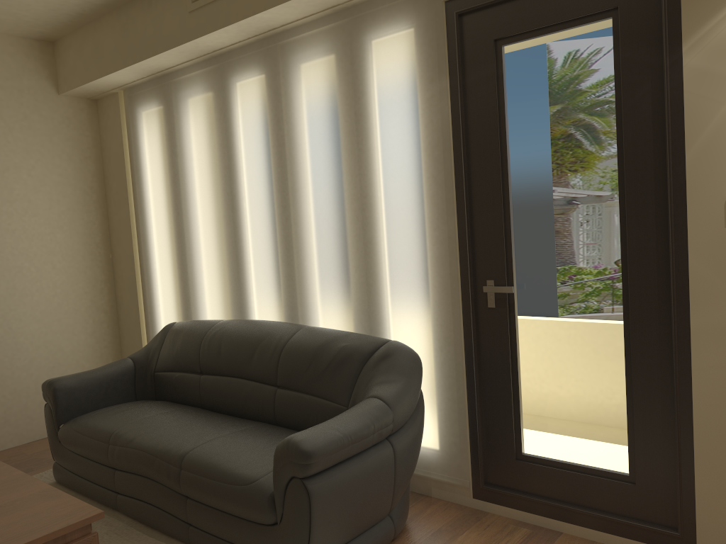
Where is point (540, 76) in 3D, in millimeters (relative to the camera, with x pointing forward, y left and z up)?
(2751, -777, 855)

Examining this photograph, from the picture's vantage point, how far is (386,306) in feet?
11.0

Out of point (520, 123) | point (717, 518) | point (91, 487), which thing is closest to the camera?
point (717, 518)

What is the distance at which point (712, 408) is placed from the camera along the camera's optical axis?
7.86 feet

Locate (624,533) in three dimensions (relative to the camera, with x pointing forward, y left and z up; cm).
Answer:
(266, -111, -111)

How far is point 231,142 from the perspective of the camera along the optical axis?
402 cm

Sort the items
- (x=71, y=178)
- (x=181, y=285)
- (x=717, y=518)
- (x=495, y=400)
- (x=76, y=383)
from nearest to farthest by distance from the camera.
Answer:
(x=717, y=518) < (x=495, y=400) < (x=76, y=383) < (x=181, y=285) < (x=71, y=178)

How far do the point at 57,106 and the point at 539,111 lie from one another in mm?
3799

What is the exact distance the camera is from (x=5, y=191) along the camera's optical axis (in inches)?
180

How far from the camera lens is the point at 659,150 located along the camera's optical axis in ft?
8.01

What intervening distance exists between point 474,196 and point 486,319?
0.59 m

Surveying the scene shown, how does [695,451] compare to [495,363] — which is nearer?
[695,451]

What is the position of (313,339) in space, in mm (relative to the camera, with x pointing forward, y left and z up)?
(3268, 260, -352)

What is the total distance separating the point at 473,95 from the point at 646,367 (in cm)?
142

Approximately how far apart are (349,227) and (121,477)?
178 centimetres

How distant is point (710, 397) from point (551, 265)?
0.81 meters

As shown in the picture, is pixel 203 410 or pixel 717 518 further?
pixel 203 410

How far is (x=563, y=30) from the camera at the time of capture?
8.75 feet

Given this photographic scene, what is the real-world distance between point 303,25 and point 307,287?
1491 millimetres

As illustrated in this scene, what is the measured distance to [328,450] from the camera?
95.2 inches

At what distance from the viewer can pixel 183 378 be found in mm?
3855

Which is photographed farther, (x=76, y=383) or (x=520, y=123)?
(x=76, y=383)

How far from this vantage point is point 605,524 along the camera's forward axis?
8.90ft
